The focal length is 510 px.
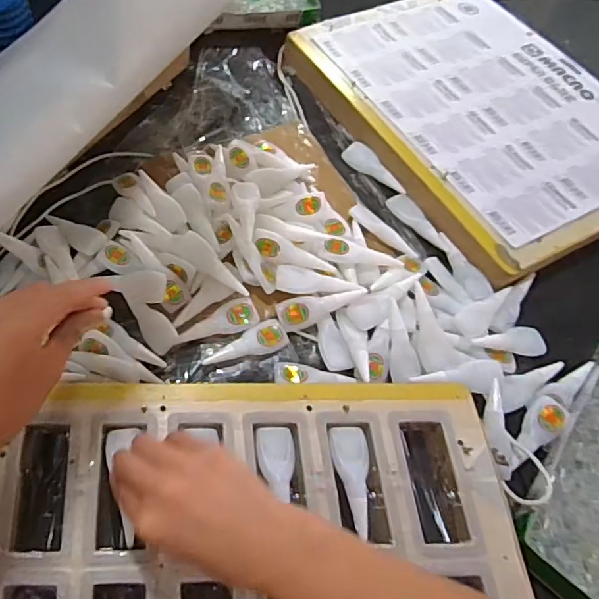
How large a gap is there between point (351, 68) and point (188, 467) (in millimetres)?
557

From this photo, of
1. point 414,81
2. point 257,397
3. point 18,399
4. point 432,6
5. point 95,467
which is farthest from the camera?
point 432,6

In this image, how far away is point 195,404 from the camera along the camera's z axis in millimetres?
424

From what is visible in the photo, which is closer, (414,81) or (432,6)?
(414,81)

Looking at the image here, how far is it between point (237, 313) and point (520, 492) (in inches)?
11.39

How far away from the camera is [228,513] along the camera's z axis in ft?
1.00

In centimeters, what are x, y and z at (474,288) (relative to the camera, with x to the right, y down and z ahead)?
(17.1, -1.2, 60.0)

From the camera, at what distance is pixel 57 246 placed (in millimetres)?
466

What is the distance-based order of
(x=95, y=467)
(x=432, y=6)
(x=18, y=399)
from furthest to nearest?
1. (x=432, y=6)
2. (x=95, y=467)
3. (x=18, y=399)

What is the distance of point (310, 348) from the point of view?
515 millimetres

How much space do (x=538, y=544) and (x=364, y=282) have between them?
261mm

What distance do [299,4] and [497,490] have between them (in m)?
0.69

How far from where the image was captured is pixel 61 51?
1.221ft

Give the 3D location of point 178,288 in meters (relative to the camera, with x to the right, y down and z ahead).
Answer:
(-0.123, -0.011, 0.488)

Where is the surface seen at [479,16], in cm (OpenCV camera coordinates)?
(23.7, -40.0, 79.7)

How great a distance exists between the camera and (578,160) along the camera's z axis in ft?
2.25

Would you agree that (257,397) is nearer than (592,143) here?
Yes

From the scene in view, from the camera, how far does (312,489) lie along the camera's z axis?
41.9cm

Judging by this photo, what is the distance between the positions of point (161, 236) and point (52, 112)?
0.16 metres

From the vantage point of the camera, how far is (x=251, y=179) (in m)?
0.57

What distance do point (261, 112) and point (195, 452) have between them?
0.47 m

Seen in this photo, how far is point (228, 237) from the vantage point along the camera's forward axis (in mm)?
521

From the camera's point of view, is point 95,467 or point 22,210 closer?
point 95,467
